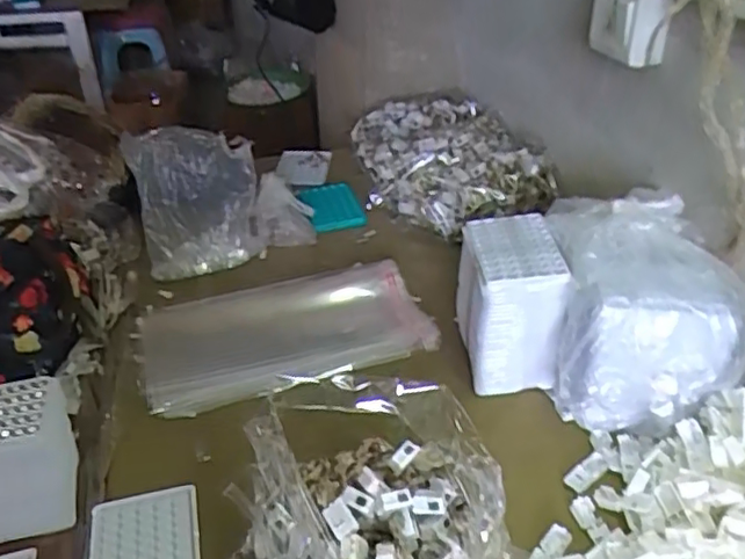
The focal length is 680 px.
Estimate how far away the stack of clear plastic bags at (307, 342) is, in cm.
83.6
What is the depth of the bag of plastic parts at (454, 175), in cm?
111.4
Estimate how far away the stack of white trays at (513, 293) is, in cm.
76.2
